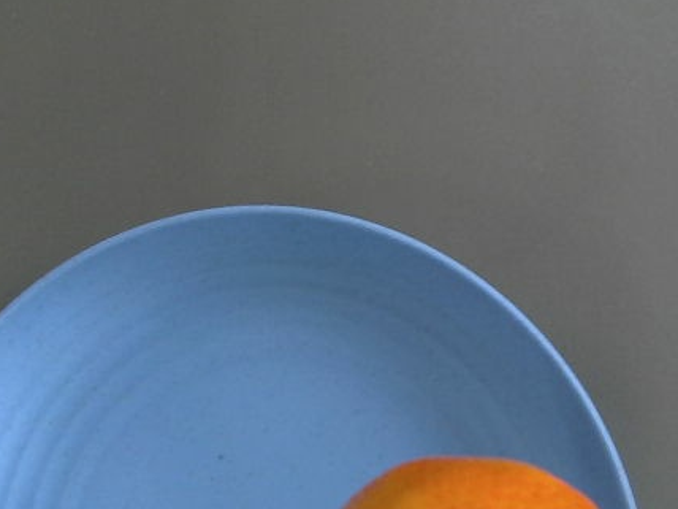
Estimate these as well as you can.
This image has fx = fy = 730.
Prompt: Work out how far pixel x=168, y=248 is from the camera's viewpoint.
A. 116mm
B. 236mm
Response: B. 236mm

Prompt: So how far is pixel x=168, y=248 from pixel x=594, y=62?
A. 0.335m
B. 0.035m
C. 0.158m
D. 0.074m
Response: C. 0.158m

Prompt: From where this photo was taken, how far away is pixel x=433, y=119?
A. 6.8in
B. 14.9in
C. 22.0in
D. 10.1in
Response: D. 10.1in

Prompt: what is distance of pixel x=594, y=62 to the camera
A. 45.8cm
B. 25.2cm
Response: B. 25.2cm

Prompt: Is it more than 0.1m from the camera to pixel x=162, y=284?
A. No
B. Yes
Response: B. Yes

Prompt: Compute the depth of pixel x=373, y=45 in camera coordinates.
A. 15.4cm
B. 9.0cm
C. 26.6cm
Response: C. 26.6cm

